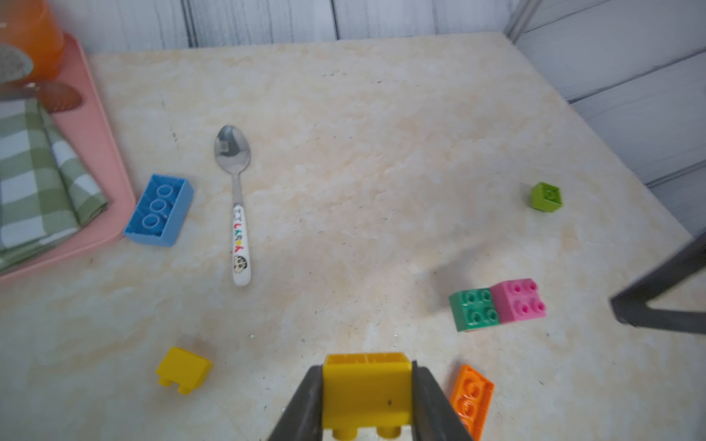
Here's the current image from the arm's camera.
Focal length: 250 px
In a horizontally flipped copy of this image, which side of the yellow lego brick at x=367, y=395 would the small yellow brick at x=184, y=368 be on, right or left?
right
Which of the small yellow brick at x=184, y=368 or the yellow lego brick at x=367, y=395 could a straight wire from the camera reach using the shorter length?
the yellow lego brick
